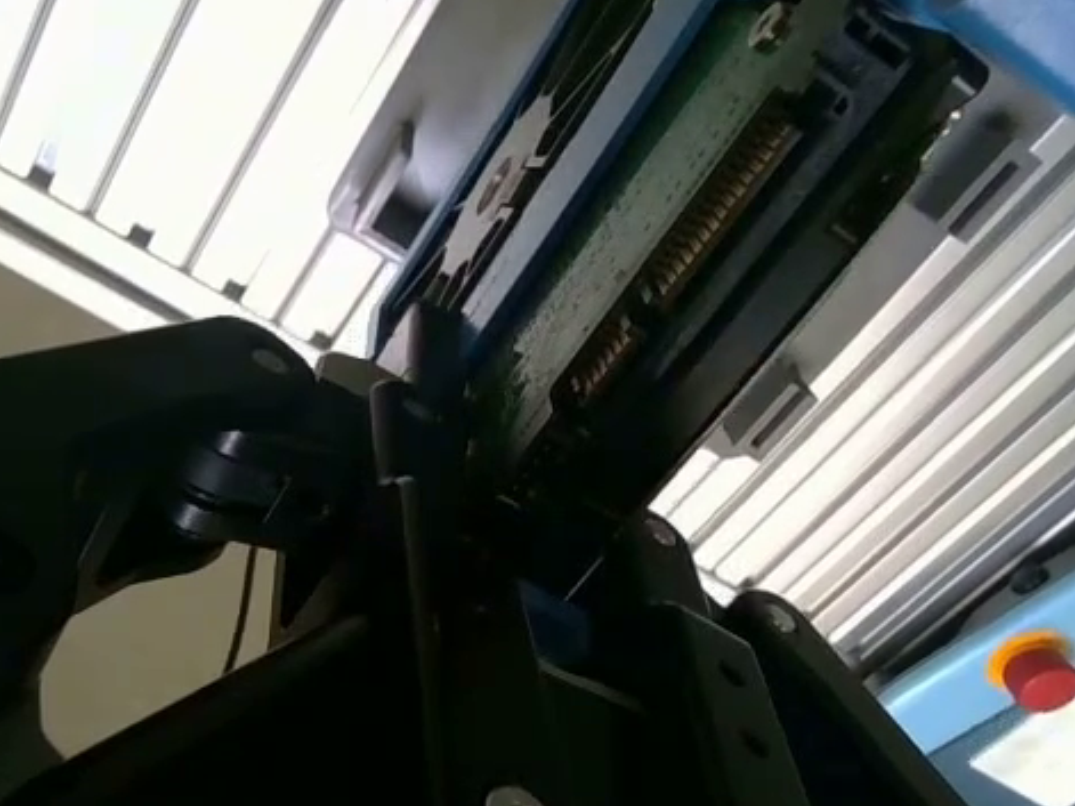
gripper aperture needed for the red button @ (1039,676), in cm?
I'd estimate 2.8 cm.

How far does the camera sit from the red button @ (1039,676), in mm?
That's 398 mm.

